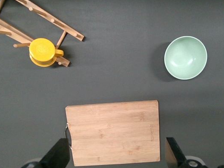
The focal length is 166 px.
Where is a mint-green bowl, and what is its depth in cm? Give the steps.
Position in the image: (185, 58)
Endpoints: (164, 57), (207, 57)
Apparent size = 207 - 164 = 43 px
Actual size ~ 13.4 cm
Depth = focal length * actual size / apparent size = 166 * 13.4 / 43 = 51.7 cm
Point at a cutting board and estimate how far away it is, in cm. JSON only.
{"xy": [113, 133], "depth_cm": 60.4}
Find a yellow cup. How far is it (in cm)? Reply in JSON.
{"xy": [42, 52], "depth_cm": 45.9}
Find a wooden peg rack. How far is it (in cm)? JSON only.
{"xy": [38, 12], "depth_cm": 46.8}
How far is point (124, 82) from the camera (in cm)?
58.3
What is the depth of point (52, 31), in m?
0.550
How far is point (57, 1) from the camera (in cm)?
53.3
